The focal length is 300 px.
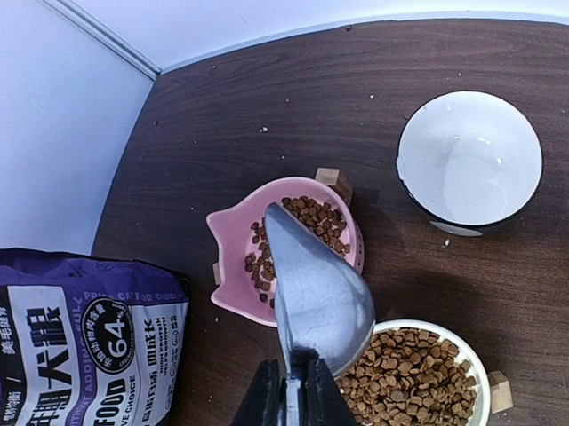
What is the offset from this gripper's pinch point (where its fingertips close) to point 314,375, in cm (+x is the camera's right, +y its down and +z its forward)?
(0.5, -0.9, -1.7)

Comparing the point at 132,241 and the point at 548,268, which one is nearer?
the point at 548,268

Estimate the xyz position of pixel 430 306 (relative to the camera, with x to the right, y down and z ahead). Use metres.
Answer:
(0.118, 0.080, 0.224)

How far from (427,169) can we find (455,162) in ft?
0.122

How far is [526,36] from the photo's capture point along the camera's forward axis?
23.6 cm

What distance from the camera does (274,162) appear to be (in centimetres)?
34.7

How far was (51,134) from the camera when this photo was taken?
0.446 metres

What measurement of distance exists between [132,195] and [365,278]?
41.8cm

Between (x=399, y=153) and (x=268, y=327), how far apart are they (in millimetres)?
204

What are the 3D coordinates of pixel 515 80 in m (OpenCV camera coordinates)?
(0.239, -0.138, 0.235)

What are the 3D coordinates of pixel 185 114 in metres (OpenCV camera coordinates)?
(-0.176, -0.165, 0.475)

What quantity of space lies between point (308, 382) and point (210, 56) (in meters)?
0.568

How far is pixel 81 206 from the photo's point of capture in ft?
1.666

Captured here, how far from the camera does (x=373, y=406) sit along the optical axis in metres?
0.180

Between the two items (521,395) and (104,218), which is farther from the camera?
(104,218)

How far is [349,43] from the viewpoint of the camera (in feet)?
1.160

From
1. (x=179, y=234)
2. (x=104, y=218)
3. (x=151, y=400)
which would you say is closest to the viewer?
(x=151, y=400)

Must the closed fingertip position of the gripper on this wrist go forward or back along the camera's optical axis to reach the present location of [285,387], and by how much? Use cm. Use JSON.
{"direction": "back", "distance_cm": 1.9}

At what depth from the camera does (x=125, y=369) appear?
19.8cm

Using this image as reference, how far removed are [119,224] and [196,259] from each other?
221 millimetres

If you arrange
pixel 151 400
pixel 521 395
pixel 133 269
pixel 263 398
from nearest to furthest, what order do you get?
pixel 263 398 → pixel 521 395 → pixel 151 400 → pixel 133 269

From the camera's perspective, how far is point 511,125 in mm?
180

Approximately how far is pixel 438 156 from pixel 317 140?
0.137 metres

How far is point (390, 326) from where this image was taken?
0.187 m

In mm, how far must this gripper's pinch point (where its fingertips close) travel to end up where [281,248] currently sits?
44

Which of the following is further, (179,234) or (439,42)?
(179,234)

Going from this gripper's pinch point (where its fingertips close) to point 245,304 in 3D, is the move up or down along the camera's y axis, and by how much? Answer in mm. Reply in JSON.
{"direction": "down", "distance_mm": 26}
